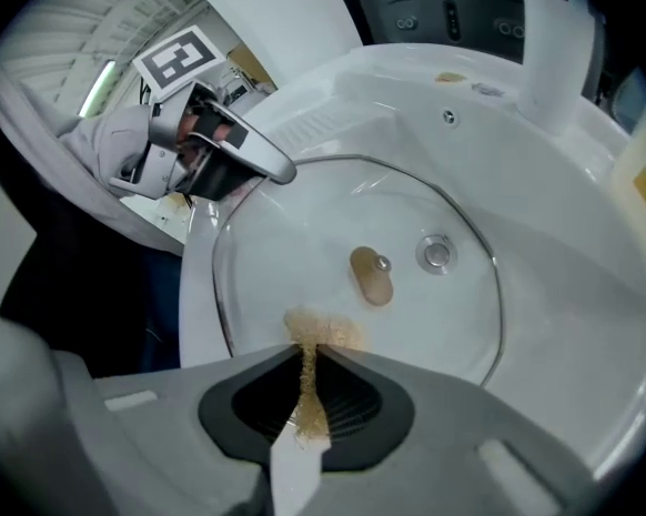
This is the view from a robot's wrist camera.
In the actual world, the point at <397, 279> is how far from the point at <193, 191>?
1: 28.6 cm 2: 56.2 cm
1
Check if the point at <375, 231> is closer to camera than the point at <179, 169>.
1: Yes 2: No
2
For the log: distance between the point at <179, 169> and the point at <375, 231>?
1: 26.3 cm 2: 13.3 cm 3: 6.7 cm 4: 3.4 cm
1
